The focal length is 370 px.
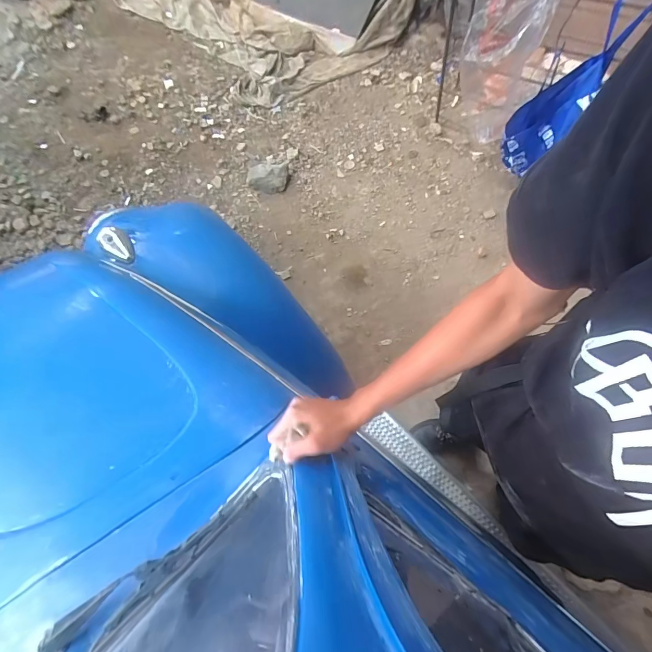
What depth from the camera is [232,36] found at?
81.27 inches

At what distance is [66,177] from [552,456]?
2.324 metres

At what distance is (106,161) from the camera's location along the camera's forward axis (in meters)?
1.893

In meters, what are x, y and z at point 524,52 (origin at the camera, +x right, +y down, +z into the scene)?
(0.640, -0.882, 1.183)

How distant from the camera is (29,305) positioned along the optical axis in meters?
0.808

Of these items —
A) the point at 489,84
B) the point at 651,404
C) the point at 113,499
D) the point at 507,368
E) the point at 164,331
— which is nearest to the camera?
the point at 651,404

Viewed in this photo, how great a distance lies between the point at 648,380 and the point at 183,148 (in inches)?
85.64

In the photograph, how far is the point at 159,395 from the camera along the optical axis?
2.080ft

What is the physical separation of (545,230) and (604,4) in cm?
131.4

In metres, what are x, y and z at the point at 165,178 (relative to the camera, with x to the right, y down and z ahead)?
(-0.826, -0.759, 1.896)

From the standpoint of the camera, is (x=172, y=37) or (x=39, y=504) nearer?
(x=39, y=504)

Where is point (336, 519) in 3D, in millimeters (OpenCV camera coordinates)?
(10, 193, 366)

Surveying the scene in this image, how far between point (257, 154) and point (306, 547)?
1.947m

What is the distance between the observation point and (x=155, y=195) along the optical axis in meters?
1.887

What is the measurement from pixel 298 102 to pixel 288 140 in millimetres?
213

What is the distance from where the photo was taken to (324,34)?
75.60 inches

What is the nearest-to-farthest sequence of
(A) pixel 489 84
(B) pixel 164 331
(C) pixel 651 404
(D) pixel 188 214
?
1. (C) pixel 651 404
2. (B) pixel 164 331
3. (D) pixel 188 214
4. (A) pixel 489 84

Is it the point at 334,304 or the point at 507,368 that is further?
the point at 334,304

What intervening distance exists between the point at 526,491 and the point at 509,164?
1.472 metres

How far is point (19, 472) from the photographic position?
581 millimetres

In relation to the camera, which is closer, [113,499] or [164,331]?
[113,499]

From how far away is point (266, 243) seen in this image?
1.745 meters

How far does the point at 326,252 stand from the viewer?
66.57 inches
